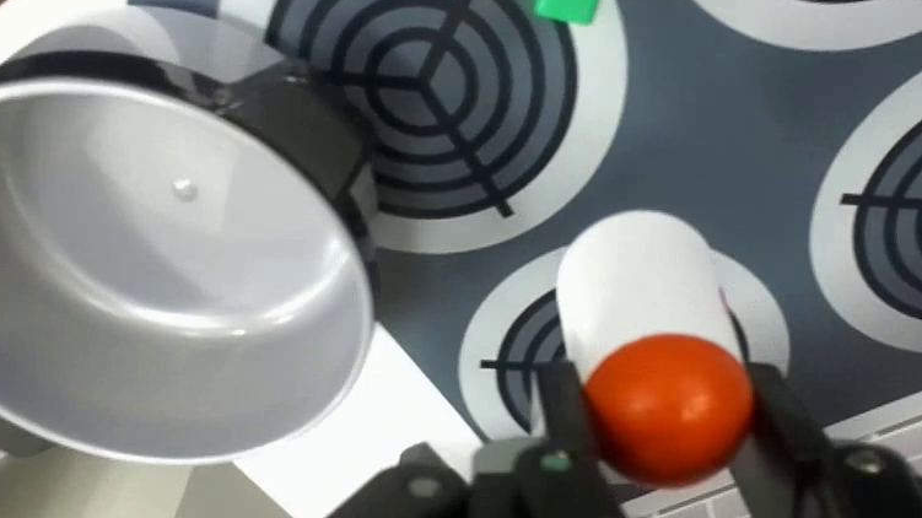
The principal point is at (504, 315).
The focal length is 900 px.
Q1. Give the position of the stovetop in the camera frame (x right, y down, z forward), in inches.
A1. (2.6, -2.1, 10.5)

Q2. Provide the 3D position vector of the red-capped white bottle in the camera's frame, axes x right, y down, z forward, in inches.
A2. (1.0, -0.2, 6.6)

